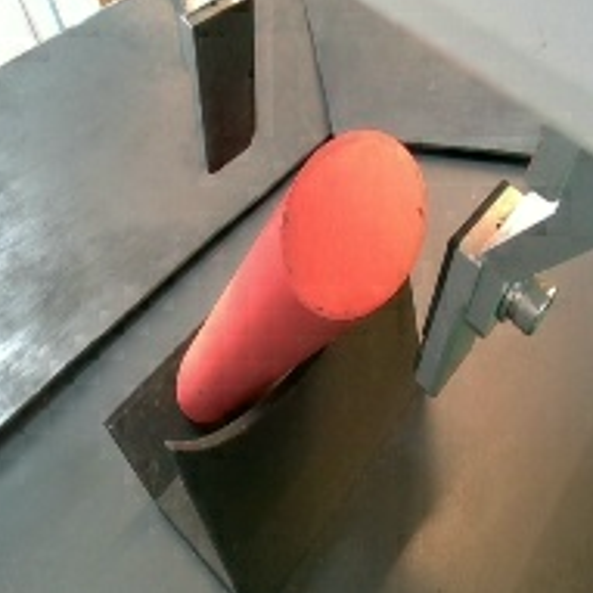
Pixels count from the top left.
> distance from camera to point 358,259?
130 millimetres
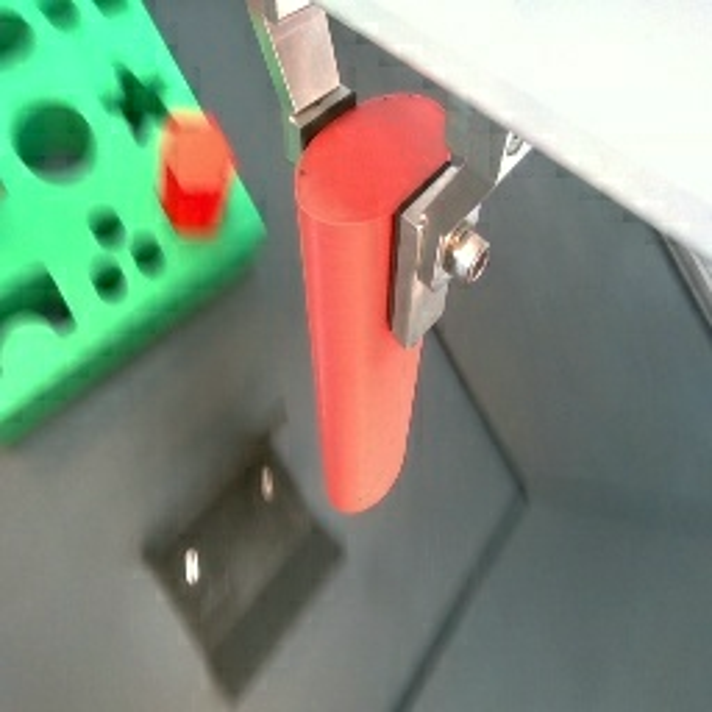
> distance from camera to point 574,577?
424 millimetres
